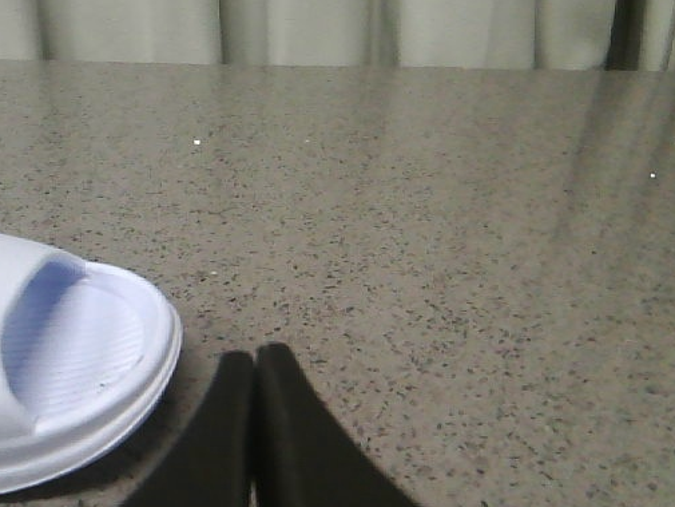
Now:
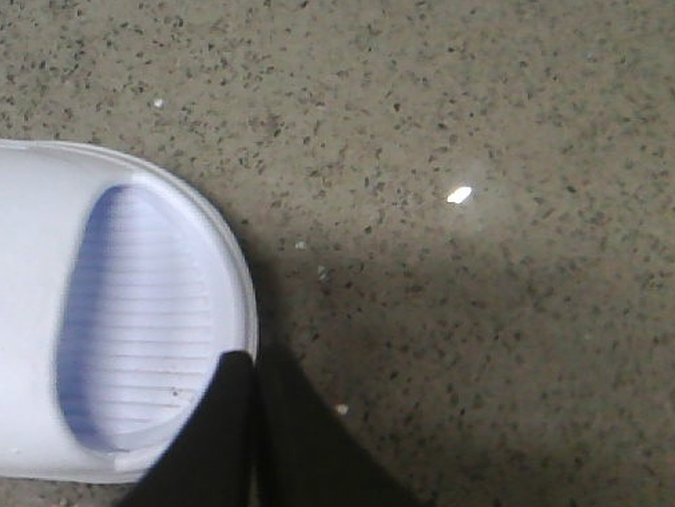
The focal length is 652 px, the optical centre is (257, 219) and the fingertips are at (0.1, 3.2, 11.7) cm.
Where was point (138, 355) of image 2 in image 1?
[72, 370]
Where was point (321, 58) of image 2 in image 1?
[237, 245]
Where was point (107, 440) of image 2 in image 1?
[34, 411]
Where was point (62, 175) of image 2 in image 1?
[27, 245]
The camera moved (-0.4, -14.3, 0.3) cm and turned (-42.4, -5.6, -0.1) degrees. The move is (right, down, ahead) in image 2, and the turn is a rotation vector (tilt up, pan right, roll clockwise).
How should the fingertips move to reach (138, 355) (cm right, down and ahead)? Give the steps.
Same point in image 1: (72, 370)
Lens distortion: small
Without the rotation = (72, 370) rotated by (42.4, 5.6, 0.1) degrees = (125, -146)
Disparity in y = -146 - 355 = -501 px
Pixels from centre = -146 - 219 = -365 px
Depth = (focal length × move down - pixels from centre × move ahead) / disparity = (652 × (-14.3) - (-365) × 0.3) / (-501) = (-9323.6 - (-109.5)) / (-501) = -9214.1 / (-501) = 18.4 cm
Right of the camera = (x - centre x) × depth / focal length = (138 - 257) × 18.4 / 652 = -3.4 cm
Down from the camera = (y - centre y) × depth / focal length = (355 - 219) × 18.4 / 652 = 3.8 cm
From the fingertips = (right, down, depth) - fingertips = (-3.4, 3.8, 18.4) - (0.1, 3.2, 11.7) = (-3.5, 0.6, 6.7) cm
Would closing now pinch that exact spot? no
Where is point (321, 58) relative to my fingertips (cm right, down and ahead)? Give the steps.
Same point in image 1: (237, 245)
Lens distortion: small
Without the rotation = (237, 245) rotated by (42.4, 5.6, 0.1) degrees = (308, -331)
Disparity in y = -331 - 58 = -389 px
Pixels from centre = -331 - 219 = -550 px
Depth = (focal length × move down - pixels from centre × move ahead) / disparity = (652 × (-14.3) - (-550) × 0.3) / (-389) = (-9323.6 - (-165)) / (-389) = -9158.6 / (-389) = 23.5 cm
Right of the camera = (x - centre x) × depth / focal length = (321 - 257) × 23.5 / 652 = 2.3 cm
Down from the camera = (y - centre y) × depth / focal length = (58 - 219) × 23.5 / 652 = -5.8 cm
From the fingertips = (right, down, depth) - fingertips = (2.3, -5.8, 23.5) - (0.1, 3.2, 11.7) = (2.2, -9.0, 11.8) cm
Would closing now pinch that exact spot? no
